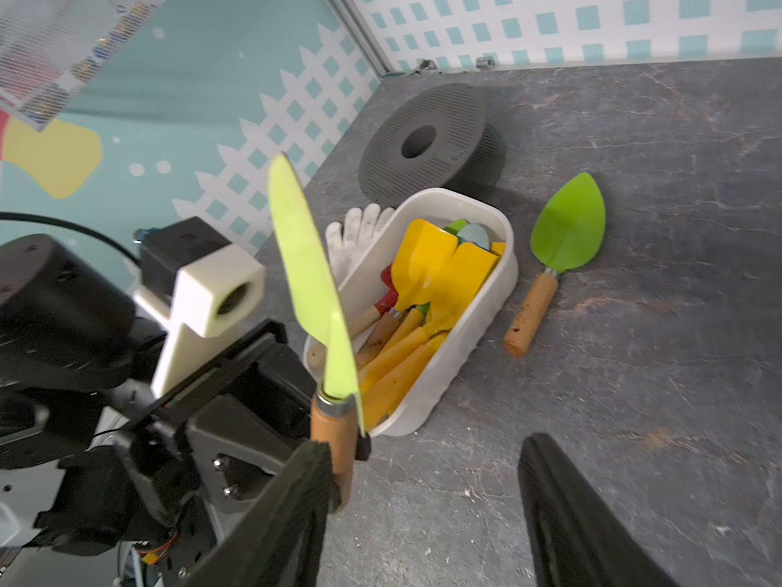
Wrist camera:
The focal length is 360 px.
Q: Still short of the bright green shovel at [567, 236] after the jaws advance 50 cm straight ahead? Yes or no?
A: No.
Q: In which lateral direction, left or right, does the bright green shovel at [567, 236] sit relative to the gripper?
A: Right.
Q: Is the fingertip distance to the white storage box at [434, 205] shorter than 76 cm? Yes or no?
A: Yes.
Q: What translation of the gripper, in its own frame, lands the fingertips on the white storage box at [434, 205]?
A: Right 0.8 cm / down 5.0 cm / forward 35.4 cm.
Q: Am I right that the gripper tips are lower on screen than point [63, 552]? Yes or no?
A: No.
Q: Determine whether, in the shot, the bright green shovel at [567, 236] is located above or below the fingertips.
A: Above.
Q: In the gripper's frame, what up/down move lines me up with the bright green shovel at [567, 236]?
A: Down 6.0 cm.
